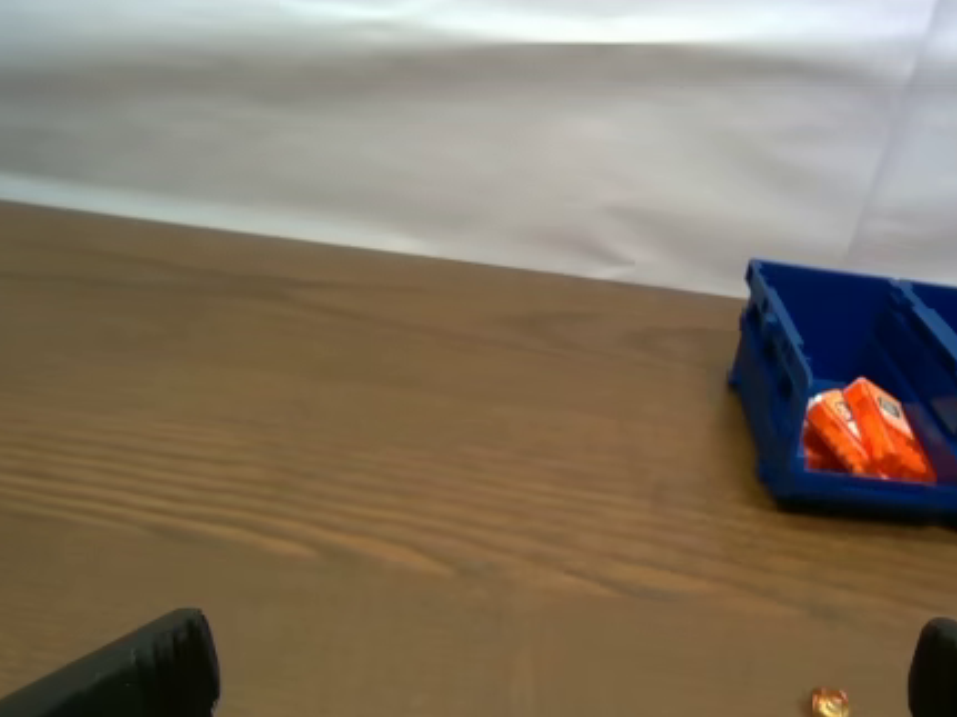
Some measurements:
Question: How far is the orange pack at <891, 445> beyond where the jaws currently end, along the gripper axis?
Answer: Still 264 mm.

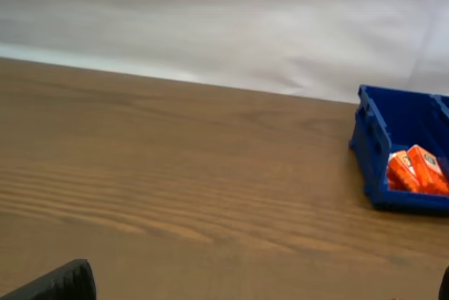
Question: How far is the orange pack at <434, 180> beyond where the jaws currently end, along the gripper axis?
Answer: Still 262 mm.

